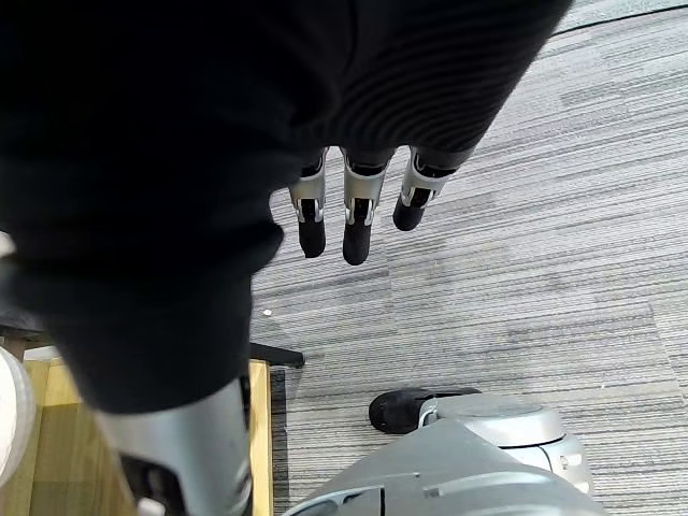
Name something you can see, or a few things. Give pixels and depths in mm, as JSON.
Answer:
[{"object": "carpet", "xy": [538, 215], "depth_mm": 516}]

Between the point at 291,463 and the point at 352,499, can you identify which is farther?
the point at 291,463

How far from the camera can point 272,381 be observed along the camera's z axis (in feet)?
1.90

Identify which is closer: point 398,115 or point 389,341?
point 398,115

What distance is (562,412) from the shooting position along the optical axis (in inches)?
17.36

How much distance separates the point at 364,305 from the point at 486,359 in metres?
0.21

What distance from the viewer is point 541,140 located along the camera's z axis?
546mm

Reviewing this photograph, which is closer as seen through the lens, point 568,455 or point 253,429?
point 568,455

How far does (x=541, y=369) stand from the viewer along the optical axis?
0.46 metres

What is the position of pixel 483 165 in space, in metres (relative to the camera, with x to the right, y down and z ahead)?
(0.263, -0.186, 0.566)

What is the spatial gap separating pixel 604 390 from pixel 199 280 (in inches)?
22.48

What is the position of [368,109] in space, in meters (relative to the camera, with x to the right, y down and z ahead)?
(0.007, -0.034, 0.067)

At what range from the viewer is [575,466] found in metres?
0.23

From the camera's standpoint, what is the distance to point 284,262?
2.093ft

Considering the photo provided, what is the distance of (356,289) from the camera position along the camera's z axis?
0.58m

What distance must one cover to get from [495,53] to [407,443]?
17.0cm

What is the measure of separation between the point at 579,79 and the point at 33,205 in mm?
767

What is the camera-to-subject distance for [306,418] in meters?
0.54
